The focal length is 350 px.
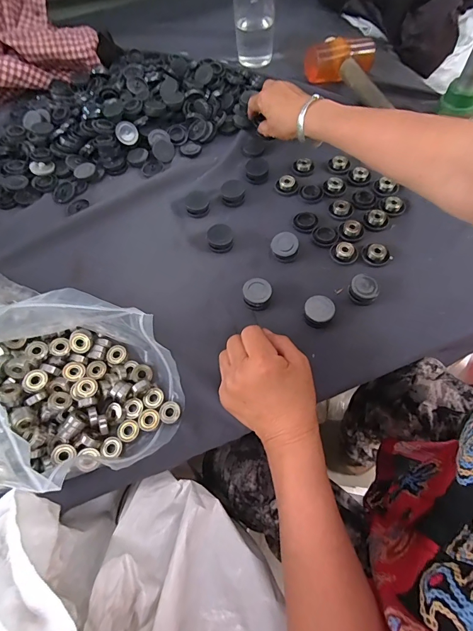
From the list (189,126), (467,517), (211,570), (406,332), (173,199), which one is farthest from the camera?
(189,126)

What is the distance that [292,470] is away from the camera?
30.5cm

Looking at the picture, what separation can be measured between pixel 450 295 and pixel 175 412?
33.6 centimetres

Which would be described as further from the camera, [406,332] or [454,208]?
[406,332]

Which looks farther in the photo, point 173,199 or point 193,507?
point 173,199

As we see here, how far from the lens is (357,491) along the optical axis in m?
0.74

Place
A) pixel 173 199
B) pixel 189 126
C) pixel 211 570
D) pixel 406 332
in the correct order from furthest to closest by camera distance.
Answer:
pixel 189 126 → pixel 173 199 → pixel 406 332 → pixel 211 570

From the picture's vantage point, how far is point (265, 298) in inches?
15.87

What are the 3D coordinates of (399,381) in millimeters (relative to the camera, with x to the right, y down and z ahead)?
(204, 83, 442)

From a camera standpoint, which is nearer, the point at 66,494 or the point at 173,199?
the point at 66,494

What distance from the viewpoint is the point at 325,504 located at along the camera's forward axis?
29.1 cm

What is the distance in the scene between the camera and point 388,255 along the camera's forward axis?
0.43 meters

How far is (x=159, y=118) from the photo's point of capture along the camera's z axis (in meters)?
0.57

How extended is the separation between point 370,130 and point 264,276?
19.9cm

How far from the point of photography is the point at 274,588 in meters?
0.32

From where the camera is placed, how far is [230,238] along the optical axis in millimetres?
458

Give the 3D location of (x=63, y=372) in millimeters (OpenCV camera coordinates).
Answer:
(-179, 59, 367)

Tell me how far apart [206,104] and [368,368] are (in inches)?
18.57

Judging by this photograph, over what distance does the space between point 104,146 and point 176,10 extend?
61.1 cm

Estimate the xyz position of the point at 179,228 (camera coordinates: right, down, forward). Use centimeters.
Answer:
(-7.7, -11.9, 48.3)

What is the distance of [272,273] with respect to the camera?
0.43 metres

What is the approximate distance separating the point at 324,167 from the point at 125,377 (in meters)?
0.40

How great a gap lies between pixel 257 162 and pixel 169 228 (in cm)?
16.2
